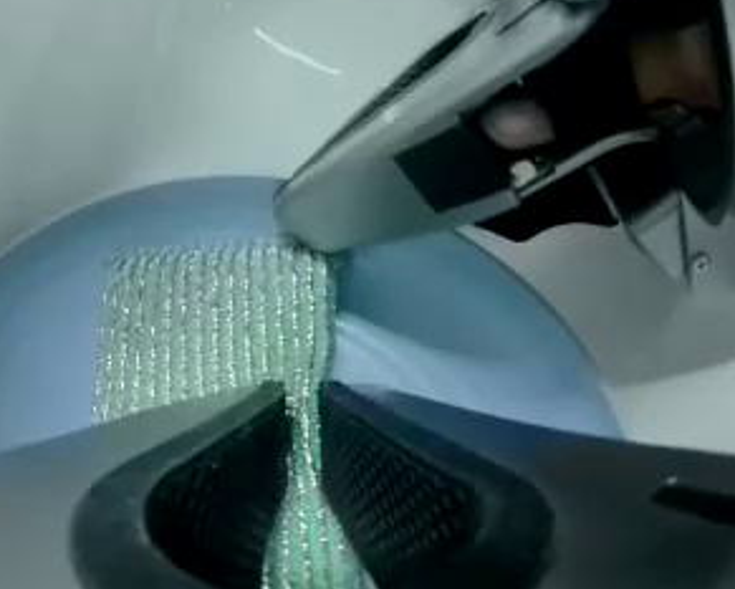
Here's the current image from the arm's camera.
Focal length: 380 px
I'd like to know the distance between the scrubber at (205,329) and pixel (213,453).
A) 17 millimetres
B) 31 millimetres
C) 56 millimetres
C

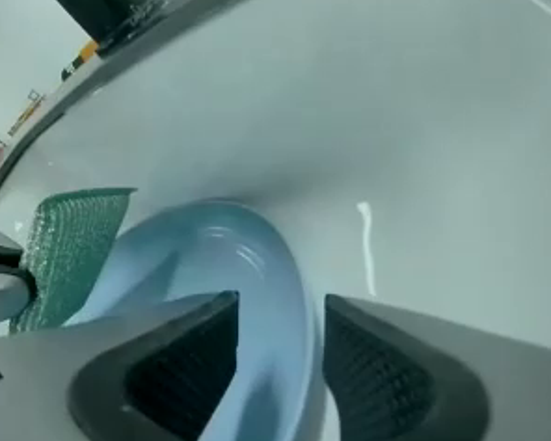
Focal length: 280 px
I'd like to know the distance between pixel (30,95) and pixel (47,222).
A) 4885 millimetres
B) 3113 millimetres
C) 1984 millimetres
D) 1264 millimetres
A

